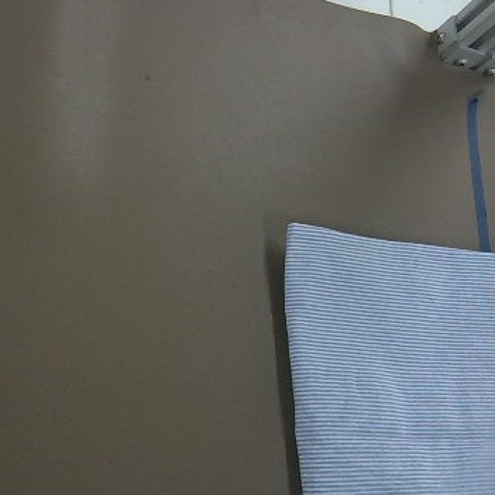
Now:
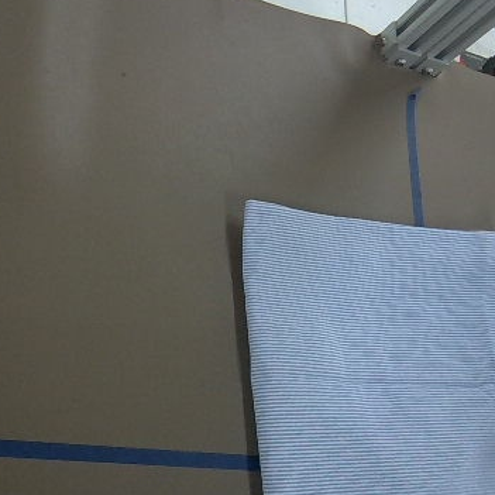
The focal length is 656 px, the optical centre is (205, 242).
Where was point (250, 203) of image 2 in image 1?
[294, 227]
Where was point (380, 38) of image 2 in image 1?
[436, 35]
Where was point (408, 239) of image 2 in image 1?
[474, 266]
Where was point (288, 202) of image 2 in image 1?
[337, 225]
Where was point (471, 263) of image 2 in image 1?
out of view
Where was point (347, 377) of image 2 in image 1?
[408, 432]
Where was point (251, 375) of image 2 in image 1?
[296, 431]
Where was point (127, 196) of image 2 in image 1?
[151, 220]
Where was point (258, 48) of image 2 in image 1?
[300, 47]
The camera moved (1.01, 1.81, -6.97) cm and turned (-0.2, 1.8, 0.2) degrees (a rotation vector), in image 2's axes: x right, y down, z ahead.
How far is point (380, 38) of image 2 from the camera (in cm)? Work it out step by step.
Same point in image 1: (436, 35)
Lens distortion: small
With the camera's turn undone = (436, 35) rotated by (0.2, -1.8, -0.2) degrees = (413, 34)
Disparity in x = 413 - 380 = 33 px
Pixels from centre = 413 - 205 = 208 px
Depth = (focal length * move right - pixels from centre * move ahead) / disparity = (656 * 1.01 - 208 * (-6.97)) / 33 = (662.56 - (-1449.76)) / 33 = 2112.32 / 33 = 64.0 cm
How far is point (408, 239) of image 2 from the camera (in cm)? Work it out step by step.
Same point in image 1: (474, 266)
Lens distortion: small
With the camera's turn undone = (474, 266) rotated by (0.2, -1.8, -0.2) degrees = (450, 263)
Disparity in x = 450 - 408 = 42 px
Pixels from centre = 450 - 205 = 245 px
Depth = (focal length * move right - pixels from centre * move ahead) / disparity = (656 * 1.01 - 245 * (-6.97)) / 42 = (662.56 - (-1707.65)) / 42 = 2370.21 / 42 = 56.4 cm
